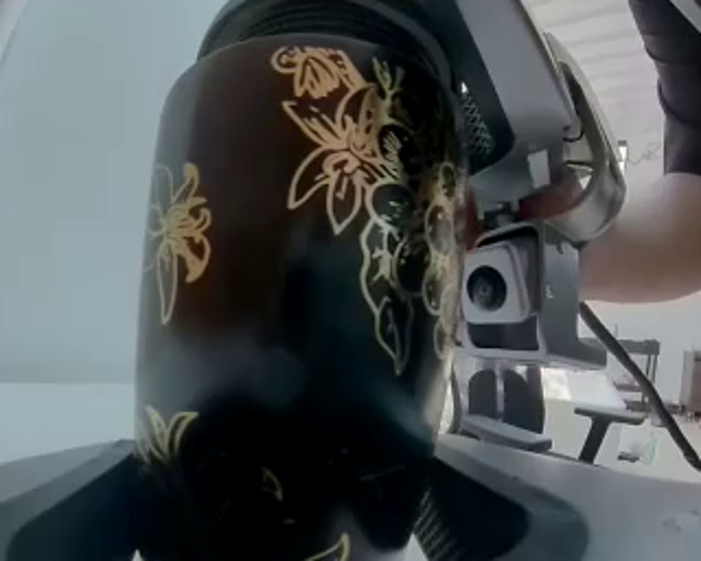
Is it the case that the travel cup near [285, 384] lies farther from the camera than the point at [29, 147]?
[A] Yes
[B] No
B
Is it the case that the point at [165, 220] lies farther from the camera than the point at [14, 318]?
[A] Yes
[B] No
B
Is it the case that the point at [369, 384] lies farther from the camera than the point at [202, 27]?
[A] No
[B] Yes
A
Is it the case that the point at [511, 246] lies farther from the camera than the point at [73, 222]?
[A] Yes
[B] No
B
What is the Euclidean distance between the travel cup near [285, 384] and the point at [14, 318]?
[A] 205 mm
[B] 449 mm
B
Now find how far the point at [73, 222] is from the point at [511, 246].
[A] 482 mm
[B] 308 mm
A
